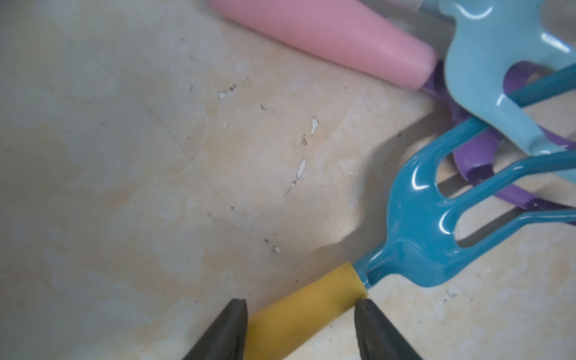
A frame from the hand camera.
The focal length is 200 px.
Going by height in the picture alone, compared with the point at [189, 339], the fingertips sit higher.
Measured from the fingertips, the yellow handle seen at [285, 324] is 1.3 centimetres away.
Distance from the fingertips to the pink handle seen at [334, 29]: 11.2 centimetres.
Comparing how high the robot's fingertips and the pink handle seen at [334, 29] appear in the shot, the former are lower.
